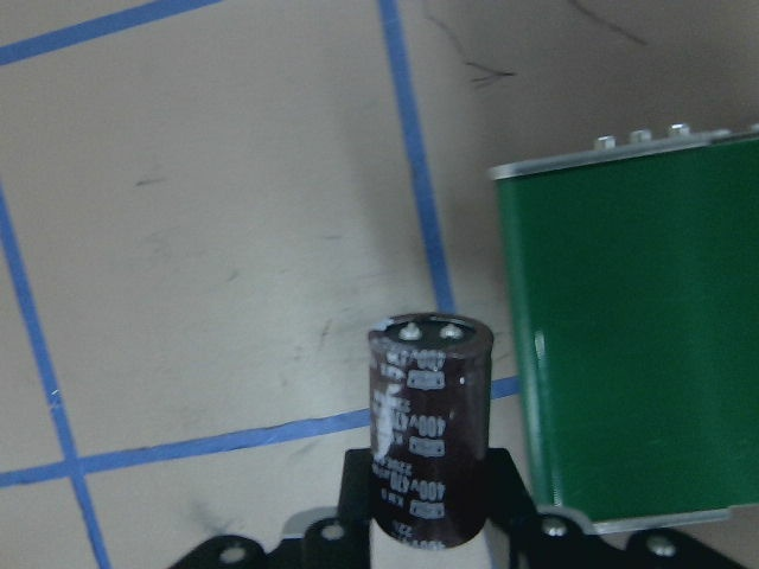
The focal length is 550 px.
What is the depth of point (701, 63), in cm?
27.3
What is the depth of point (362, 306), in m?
0.305
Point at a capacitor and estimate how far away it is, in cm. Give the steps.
Location: (431, 358)
Edges: (370, 430), (488, 430)
Apparent span = 488 - 370 = 118 px
Real span: about 2.9 cm
Depth = focal length * real span / apparent span = 550 * 2.9 / 118 = 13.5 cm
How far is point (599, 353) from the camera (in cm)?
22.6
